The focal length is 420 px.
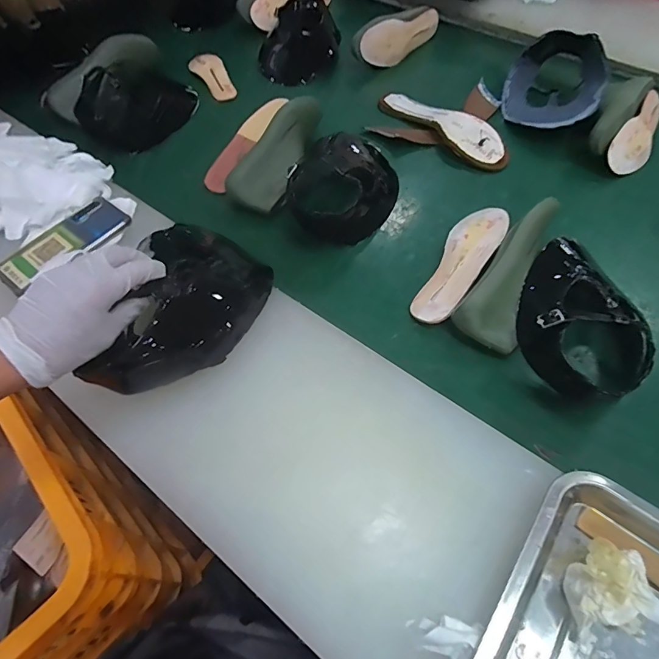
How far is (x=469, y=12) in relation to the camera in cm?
91.1

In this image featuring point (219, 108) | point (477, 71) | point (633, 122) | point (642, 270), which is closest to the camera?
point (642, 270)

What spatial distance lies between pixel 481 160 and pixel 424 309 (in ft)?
1.044

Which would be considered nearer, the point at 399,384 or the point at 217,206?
the point at 399,384

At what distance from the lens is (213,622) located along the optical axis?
0.409 metres

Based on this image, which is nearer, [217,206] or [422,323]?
[422,323]

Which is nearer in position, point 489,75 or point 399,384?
point 399,384

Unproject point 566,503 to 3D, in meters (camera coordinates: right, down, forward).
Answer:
(0.206, 0.152, 0.364)

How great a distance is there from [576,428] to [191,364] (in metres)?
0.415

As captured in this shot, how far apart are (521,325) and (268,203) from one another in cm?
38.3

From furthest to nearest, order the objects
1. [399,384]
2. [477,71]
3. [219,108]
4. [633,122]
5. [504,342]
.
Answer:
[477,71]
[219,108]
[633,122]
[504,342]
[399,384]

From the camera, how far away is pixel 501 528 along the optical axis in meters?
0.361

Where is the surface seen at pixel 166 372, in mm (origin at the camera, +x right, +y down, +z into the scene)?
(-153, 40, 393)

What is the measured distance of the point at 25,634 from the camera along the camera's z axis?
1.110ft

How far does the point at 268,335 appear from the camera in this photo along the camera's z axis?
0.465m

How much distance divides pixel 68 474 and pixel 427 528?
0.409 meters

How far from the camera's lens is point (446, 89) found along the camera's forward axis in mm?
897

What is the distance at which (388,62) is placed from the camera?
2.822 ft

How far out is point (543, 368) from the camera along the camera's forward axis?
1.580 feet

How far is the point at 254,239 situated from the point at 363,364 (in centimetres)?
27.4

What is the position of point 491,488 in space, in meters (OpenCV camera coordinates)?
(0.148, 0.145, 0.382)

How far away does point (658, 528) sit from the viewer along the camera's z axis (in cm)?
35.2

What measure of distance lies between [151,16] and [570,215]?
42.91 inches
